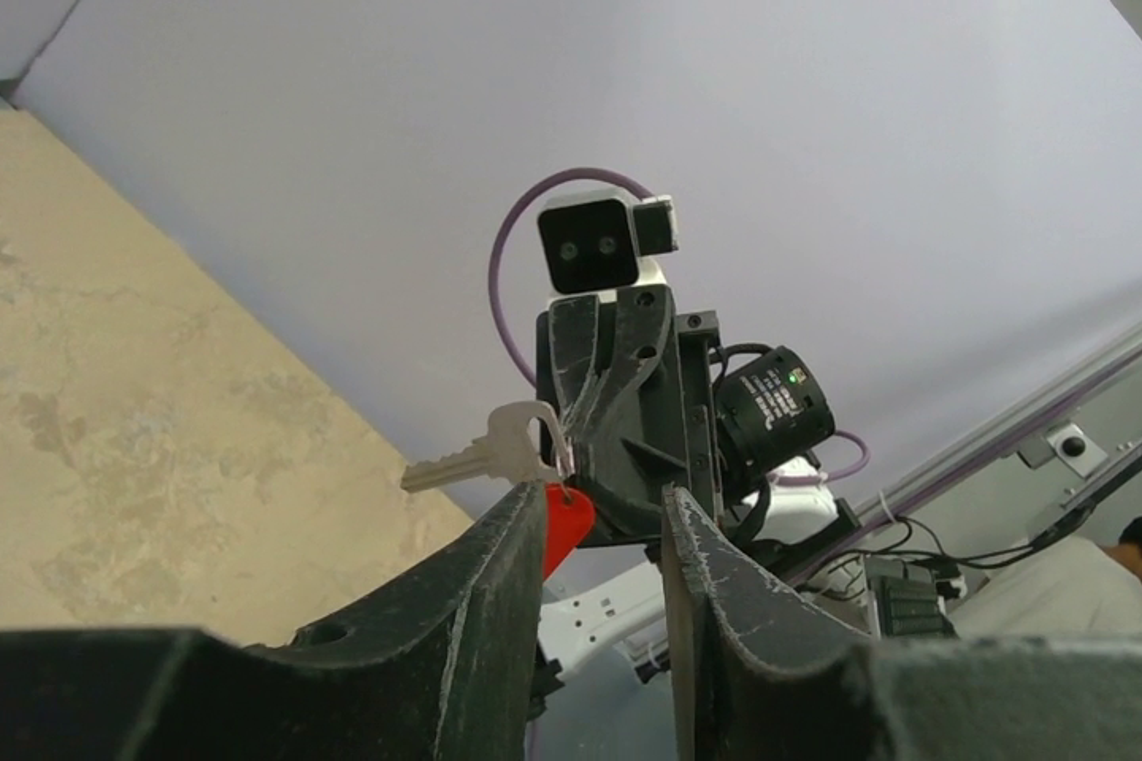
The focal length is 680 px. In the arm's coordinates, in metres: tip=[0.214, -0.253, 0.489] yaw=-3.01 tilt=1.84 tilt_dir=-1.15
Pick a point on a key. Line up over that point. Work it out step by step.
Key: at (487, 454)
Going straight down, the gripper lands: below the picture
Gap right in the picture ~ -0.015 m
Gap up in the picture ~ 0.034 m
Picture right, in the arm's axes = (cos(yaw), sin(yaw)) = (cos(-3.01), sin(-3.01)) = (-0.991, -0.131)
Picture up, in the arm's axes = (-sin(yaw), cos(yaw)) = (0.131, -0.991)
Move = gap right * picture right + gap up * picture up = -0.015 * (-0.991, -0.131) + 0.034 * (0.131, -0.991) = (0.019, -0.032) m
Target = tip + move = (0.214, -0.253) + (0.019, -0.032) = (0.233, -0.285) m
Length of the move = sqrt(0.019**2 + (-0.032)**2) = 0.037 m
Lined up before moving (within 0.02 m)? 0.037 >= 0.02, so no
